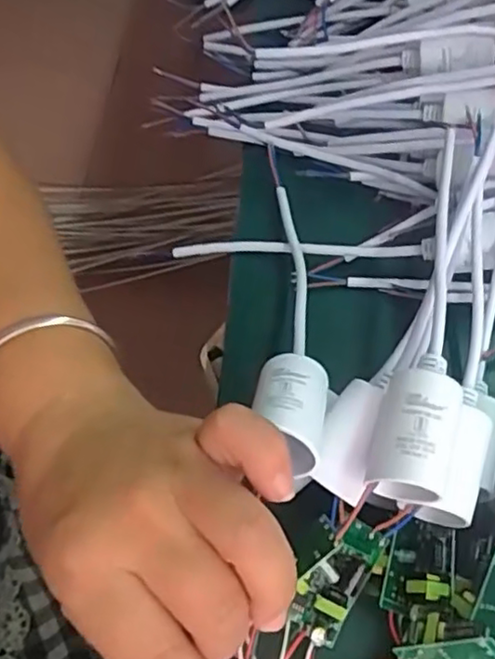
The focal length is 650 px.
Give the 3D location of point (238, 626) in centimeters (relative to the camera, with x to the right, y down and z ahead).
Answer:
(-0.1, 9.4, 20.8)

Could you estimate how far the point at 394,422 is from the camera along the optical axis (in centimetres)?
22.1

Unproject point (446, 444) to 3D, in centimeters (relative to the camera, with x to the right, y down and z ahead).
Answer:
(6.9, 4.0, 21.4)

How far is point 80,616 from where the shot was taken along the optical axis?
0.209 metres

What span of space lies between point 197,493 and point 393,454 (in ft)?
0.215

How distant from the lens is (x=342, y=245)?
33.9 cm

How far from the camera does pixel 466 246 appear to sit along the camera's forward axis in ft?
1.006

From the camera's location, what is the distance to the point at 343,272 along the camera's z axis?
340 millimetres

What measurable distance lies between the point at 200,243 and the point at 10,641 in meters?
1.001

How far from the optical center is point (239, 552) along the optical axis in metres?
0.202

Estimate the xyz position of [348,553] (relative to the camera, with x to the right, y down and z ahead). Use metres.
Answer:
(0.040, 0.086, 0.244)

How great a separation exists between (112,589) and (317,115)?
288 mm

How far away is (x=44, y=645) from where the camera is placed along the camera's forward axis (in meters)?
0.334

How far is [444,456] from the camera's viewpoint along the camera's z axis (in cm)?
21.3

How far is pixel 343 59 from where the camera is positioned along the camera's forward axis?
399 mm
